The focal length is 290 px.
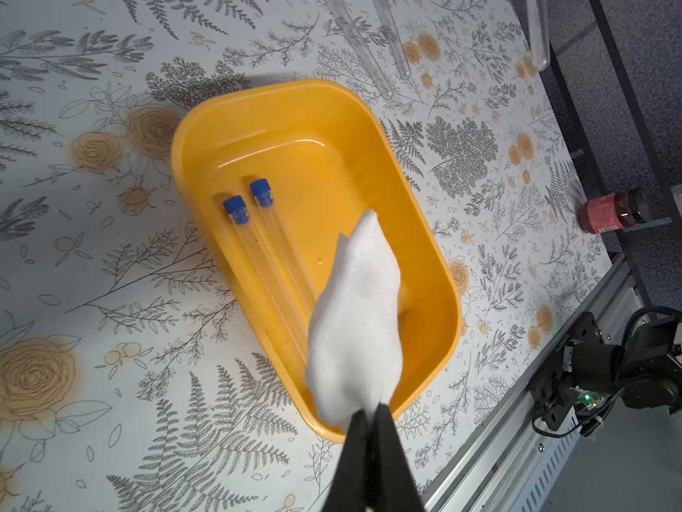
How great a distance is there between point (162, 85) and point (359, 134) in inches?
6.48

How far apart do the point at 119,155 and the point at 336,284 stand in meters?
0.218

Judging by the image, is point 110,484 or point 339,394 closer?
point 339,394

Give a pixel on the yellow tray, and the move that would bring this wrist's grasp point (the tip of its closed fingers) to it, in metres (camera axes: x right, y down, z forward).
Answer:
(353, 146), offset (0.004, -0.149, 0.180)

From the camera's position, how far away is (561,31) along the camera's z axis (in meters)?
0.515

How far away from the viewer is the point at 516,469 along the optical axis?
0.334 meters

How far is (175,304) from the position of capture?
0.226m

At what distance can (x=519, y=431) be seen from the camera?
13.67 inches

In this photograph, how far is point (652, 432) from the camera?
472 millimetres

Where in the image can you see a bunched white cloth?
[357,318]

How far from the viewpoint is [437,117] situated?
37.7 cm

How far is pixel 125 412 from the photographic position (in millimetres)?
205

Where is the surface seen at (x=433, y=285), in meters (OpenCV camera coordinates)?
(0.090, 0.026, 0.269)

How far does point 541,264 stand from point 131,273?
1.653 feet

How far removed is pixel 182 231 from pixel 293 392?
0.473 ft

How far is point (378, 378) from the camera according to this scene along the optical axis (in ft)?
0.298

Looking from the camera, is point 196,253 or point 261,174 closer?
point 196,253

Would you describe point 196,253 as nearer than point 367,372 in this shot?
No

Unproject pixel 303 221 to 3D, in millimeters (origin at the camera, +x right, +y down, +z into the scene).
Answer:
(-33, -31, 273)
